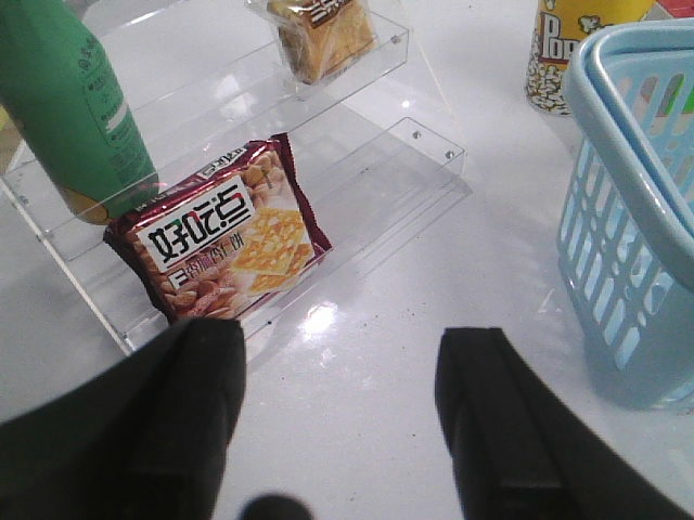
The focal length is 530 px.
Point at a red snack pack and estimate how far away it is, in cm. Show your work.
Position in the image: (228, 238)
Endpoints: (145, 286), (303, 195)
Apparent size = √((303 − 145)² + (286 − 195)²) = 182 px
Real size ≈ 13.6 cm
Depth = focal length × real size ÷ apparent size = 530 × 13.6 ÷ 182 = 39.6 cm
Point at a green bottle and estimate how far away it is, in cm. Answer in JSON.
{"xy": [61, 94], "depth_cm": 30.3}
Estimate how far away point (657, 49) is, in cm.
36.3
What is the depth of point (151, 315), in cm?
45.0
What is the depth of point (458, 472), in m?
0.10
